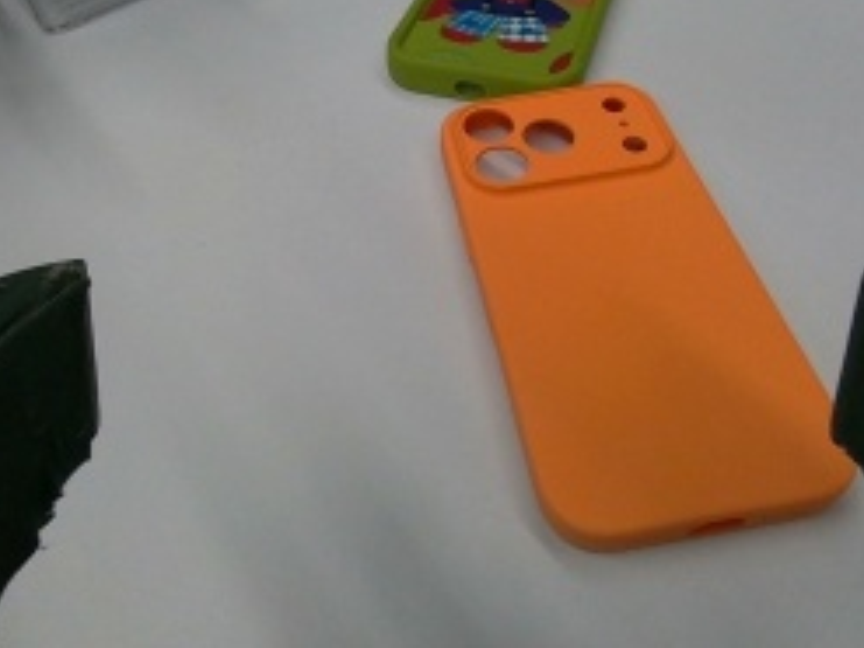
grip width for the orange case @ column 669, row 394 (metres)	0.075
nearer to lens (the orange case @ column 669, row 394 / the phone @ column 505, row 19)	orange case
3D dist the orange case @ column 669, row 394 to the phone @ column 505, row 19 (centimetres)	17.1
